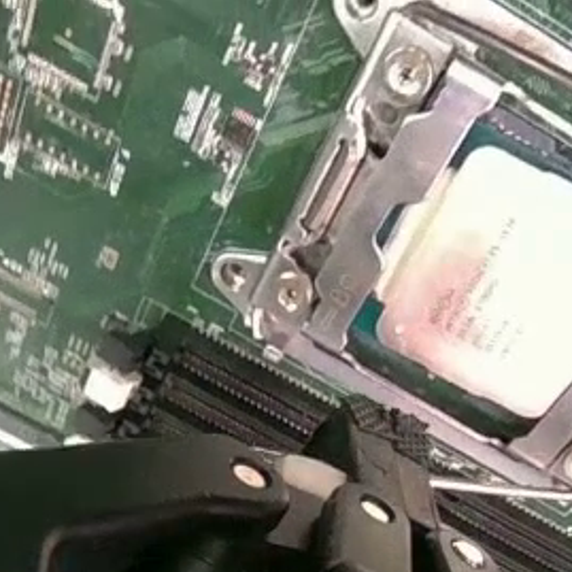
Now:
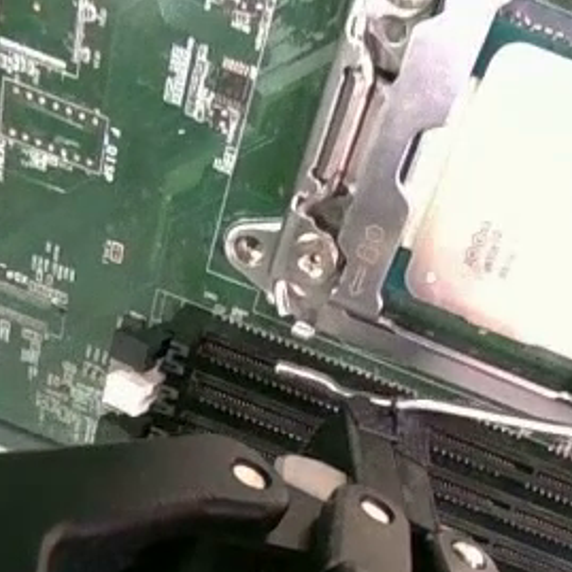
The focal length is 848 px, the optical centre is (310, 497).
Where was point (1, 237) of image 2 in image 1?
[3, 228]
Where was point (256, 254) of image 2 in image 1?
[239, 279]
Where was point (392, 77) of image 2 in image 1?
[381, 154]
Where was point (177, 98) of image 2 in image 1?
[186, 135]
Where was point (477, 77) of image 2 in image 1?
[454, 168]
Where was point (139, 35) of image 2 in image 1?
[160, 74]
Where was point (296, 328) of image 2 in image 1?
[267, 350]
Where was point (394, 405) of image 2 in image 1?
hidden
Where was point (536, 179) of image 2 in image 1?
[492, 260]
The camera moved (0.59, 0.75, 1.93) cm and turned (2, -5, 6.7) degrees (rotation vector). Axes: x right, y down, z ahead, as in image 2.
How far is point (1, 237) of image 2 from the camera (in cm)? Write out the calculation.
Same point in image 1: (3, 228)
Lens distortion: small
Without the rotation = (3, 228) rotated by (-2, 5, -6.7) degrees = (61, 299)
Parallax in y = 299 - 237 = 62 px
Pixels from centre = 299 - 497 = -198 px
Depth = (focal length * move down - pixels from centre * move ahead) / parallax = (848 * 0.75 - (-198) * 1.93) / 62 = (636 - (-382.14)) / 62 = 1018.14 / 62 = 16.4 cm
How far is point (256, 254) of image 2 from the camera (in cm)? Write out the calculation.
Same point in image 1: (239, 279)
Lens distortion: small
Without the rotation = (239, 279) rotated by (-2, 5, -6.7) degrees = (290, 317)
Parallax in y = 317 - 254 = 63 px
Pixels from centre = 317 - 497 = -180 px
Depth = (focal length * move down - pixels from centre * move ahead) / parallax = (848 * 0.75 - (-180) * 1.93) / 63 = (636 - (-347.4)) / 63 = 983.4 / 63 = 15.6 cm
